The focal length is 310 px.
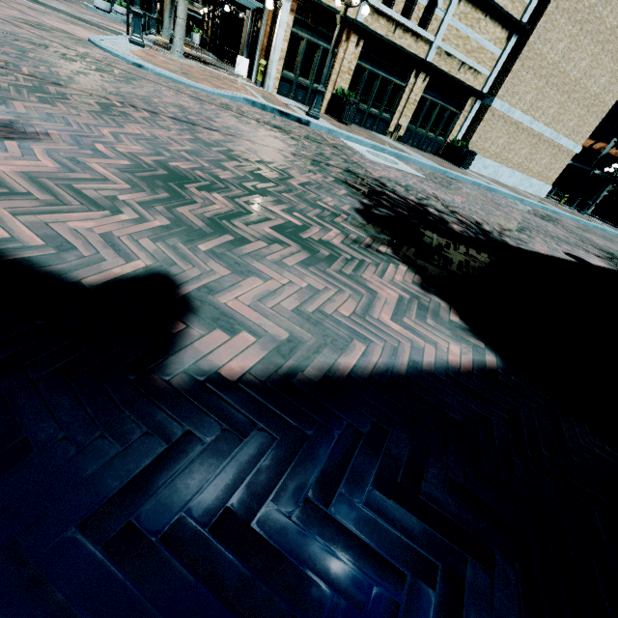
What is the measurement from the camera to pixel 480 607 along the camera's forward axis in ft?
3.00

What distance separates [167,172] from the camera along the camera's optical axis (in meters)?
2.75

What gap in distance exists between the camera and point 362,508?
102cm

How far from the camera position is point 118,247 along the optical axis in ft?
5.51

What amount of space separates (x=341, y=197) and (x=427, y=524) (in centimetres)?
371

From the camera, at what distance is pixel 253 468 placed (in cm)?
101

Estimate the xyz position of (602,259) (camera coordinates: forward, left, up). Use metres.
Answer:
(7.91, -7.50, 1.27)

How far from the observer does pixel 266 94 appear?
1205cm

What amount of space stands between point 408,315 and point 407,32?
55.6 ft

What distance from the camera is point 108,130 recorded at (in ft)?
10.1

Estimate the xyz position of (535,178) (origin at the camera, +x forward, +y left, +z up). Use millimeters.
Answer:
(21328, -15630, 9031)

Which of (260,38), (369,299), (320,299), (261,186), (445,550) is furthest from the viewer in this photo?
(260,38)

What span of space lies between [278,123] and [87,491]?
8.44 m

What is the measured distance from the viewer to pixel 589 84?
58.9ft

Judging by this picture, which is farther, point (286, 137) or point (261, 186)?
point (286, 137)

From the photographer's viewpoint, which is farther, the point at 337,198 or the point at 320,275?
the point at 337,198

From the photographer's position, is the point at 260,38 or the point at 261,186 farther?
the point at 260,38

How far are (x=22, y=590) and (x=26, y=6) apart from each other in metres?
14.7

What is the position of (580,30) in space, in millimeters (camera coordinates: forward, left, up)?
(15773, -13876, 14221)

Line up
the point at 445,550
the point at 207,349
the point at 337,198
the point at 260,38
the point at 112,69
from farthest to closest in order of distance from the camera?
1. the point at 260,38
2. the point at 112,69
3. the point at 337,198
4. the point at 207,349
5. the point at 445,550

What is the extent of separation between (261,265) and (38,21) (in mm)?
10645

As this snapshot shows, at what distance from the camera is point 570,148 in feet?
67.1

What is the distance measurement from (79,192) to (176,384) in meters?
1.66
